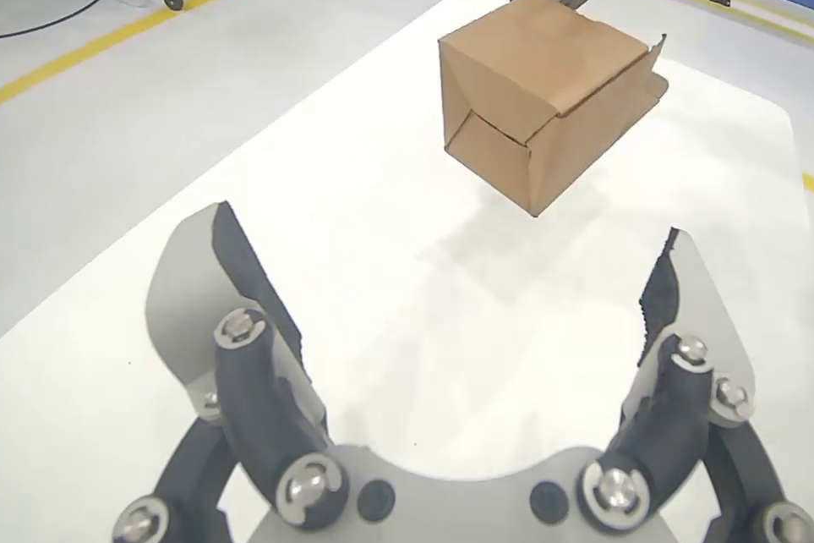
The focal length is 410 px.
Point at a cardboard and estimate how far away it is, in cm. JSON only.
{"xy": [542, 86], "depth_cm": 19.4}
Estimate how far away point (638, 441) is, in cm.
6.8
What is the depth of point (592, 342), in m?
0.327
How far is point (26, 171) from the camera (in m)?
1.080
